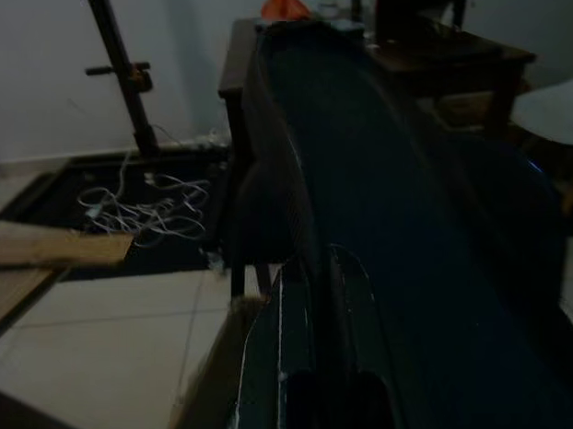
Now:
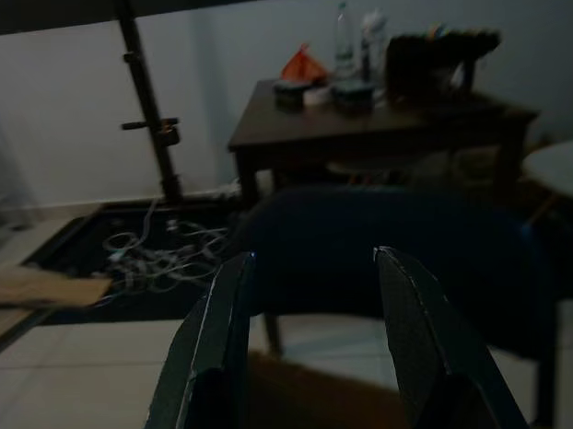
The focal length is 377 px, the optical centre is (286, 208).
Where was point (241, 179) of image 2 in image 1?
[229, 127]
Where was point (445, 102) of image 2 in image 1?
[439, 44]
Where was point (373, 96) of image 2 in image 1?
[363, 37]
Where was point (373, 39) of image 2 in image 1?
out of view
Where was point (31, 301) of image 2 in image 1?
[49, 260]
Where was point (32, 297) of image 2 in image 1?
[49, 257]
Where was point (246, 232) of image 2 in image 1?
[257, 182]
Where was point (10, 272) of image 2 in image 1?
[13, 231]
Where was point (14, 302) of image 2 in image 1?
[29, 262]
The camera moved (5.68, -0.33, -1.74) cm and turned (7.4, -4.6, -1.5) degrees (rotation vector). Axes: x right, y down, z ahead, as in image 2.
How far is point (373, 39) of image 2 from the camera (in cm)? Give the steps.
Same point in image 1: out of view, so can't triangulate
Estimated depth ≈ 104.5 cm
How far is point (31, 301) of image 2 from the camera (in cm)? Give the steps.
Same point in image 1: (49, 260)
Lens distortion: small
Corrected for the turn = (49, 260) rotated by (-7.4, 4.6, 1.5) degrees = (82, 301)
Disparity in x = 82 - 31 = 51 px
Pixels from centre = 82 - 286 = -204 px
Depth = (focal length × move right - pixels from centre × move ahead) / disparity = (377 × 5.68 - (-204) × (-1.74)) / 51 = (2141.36 - 354.96) / 51 = 1786.4 / 51 = 35.0 cm
